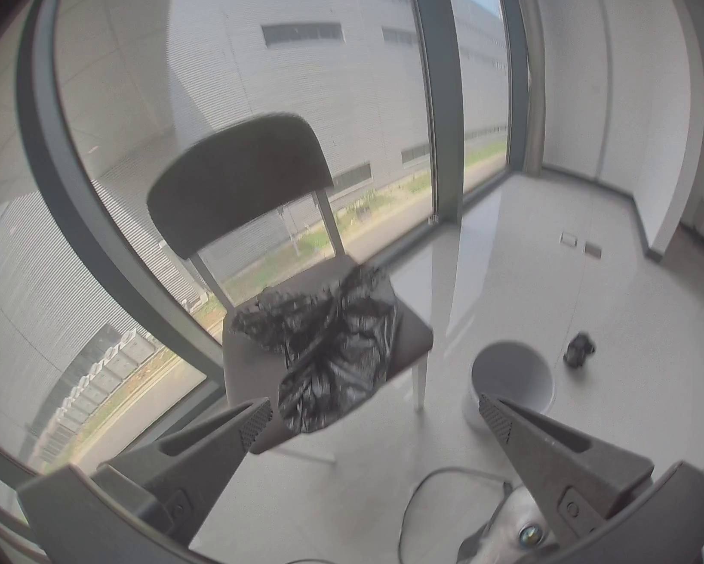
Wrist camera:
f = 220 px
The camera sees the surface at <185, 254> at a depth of 40.6 centimeters.
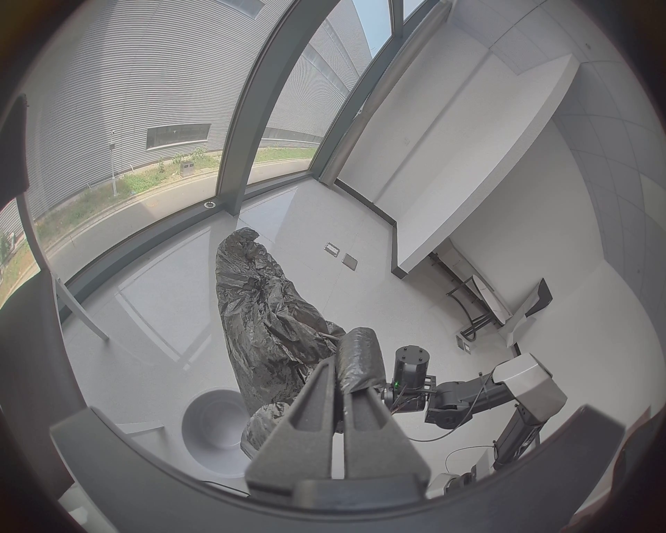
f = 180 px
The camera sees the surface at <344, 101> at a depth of 156.7 centimeters.
